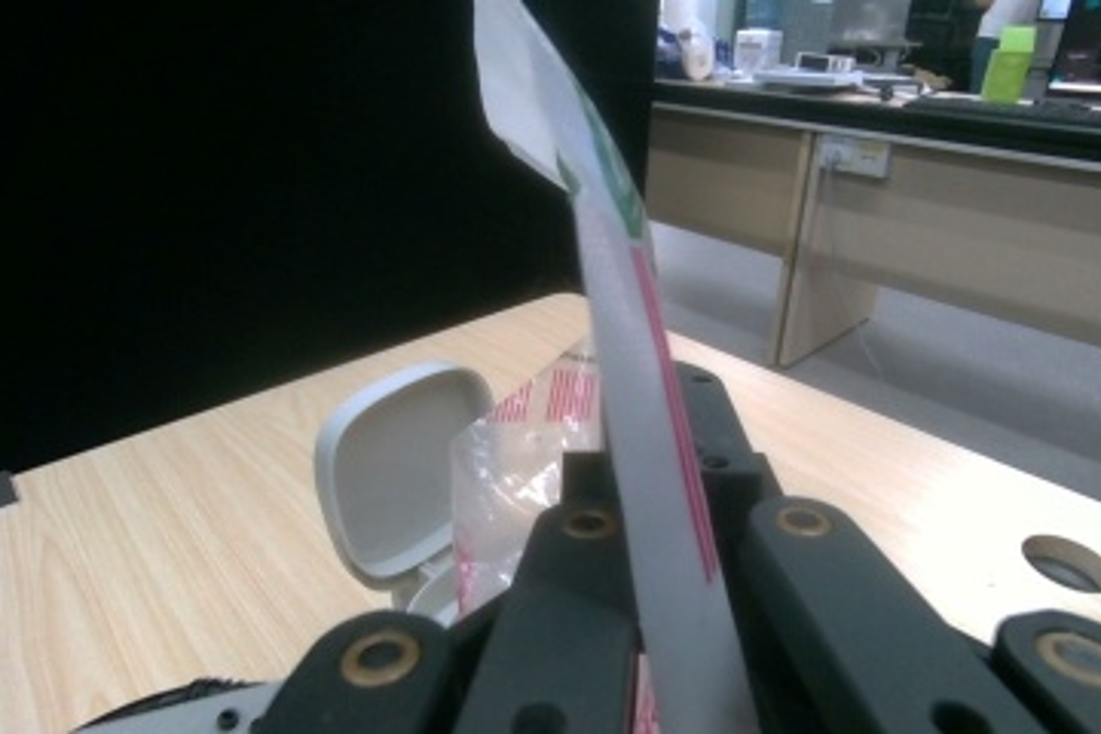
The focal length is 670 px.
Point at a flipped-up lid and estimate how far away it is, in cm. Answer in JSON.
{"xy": [383, 475], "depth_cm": 23.8}
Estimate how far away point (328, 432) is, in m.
0.218
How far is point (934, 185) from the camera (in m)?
1.522
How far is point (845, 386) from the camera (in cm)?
190.9
